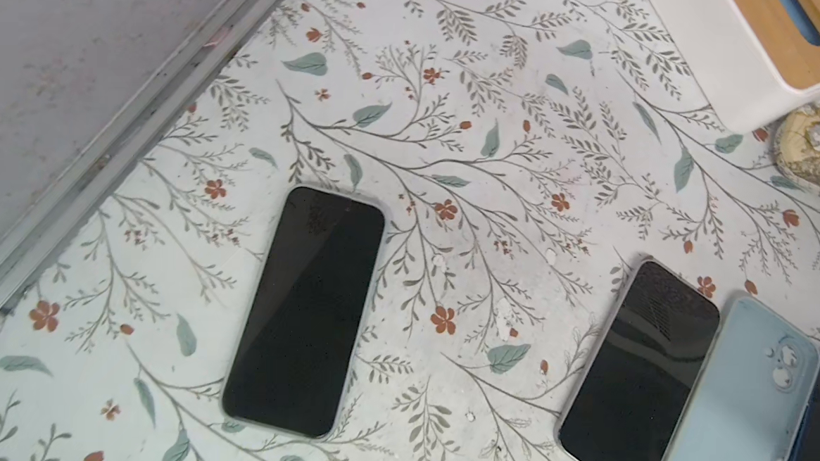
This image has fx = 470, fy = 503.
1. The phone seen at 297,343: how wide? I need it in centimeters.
6.8 centimetres
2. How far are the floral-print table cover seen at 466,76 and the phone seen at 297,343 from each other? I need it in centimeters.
22.9 centimetres
